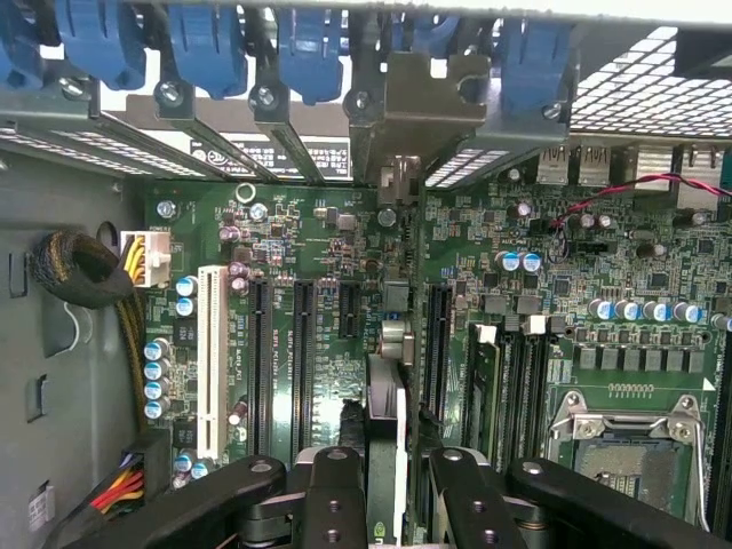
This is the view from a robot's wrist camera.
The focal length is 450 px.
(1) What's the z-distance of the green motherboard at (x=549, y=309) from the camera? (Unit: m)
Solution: ~0.211 meters
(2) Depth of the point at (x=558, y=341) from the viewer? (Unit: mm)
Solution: ~197 millimeters
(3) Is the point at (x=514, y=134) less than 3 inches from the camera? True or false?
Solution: False
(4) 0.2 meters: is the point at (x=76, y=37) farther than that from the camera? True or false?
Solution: False
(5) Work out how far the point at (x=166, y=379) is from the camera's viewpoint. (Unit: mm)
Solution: ~209 millimeters
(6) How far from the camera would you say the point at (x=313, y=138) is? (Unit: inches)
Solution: ~4.6 inches
